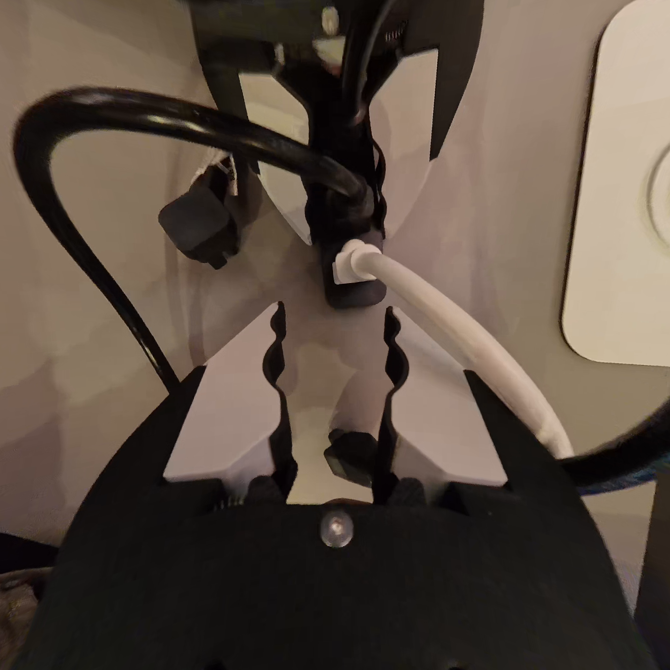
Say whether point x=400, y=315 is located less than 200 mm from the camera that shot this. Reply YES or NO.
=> YES
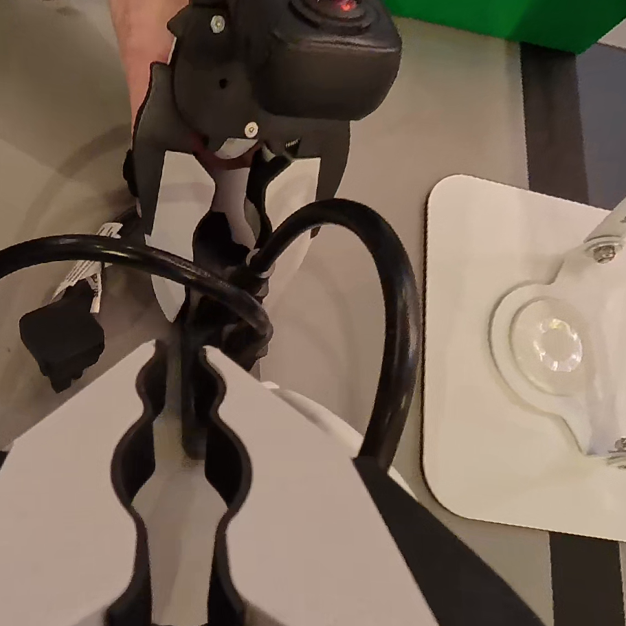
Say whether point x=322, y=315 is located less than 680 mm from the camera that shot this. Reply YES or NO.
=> YES
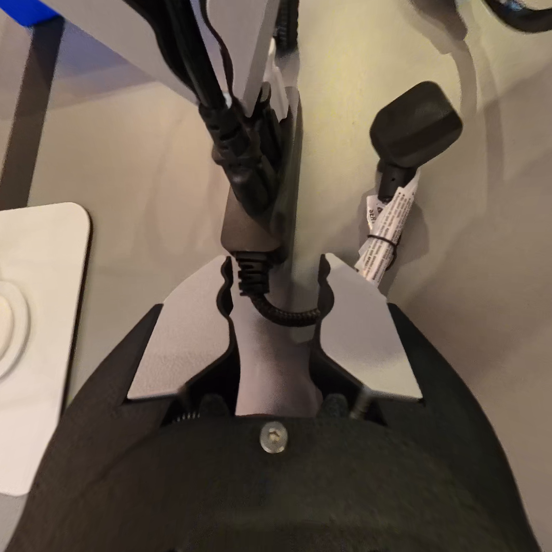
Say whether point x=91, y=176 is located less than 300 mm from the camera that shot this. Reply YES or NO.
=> YES
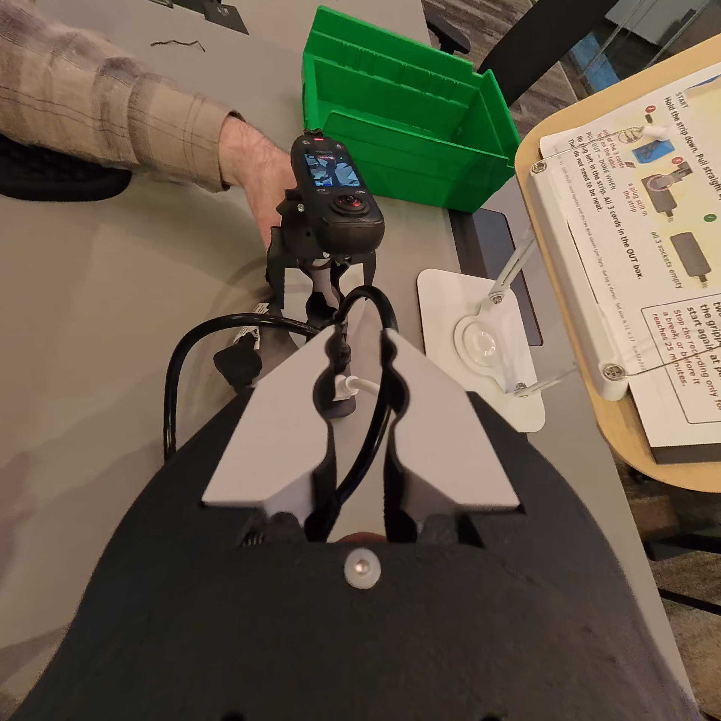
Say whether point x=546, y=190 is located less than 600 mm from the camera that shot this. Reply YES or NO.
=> YES
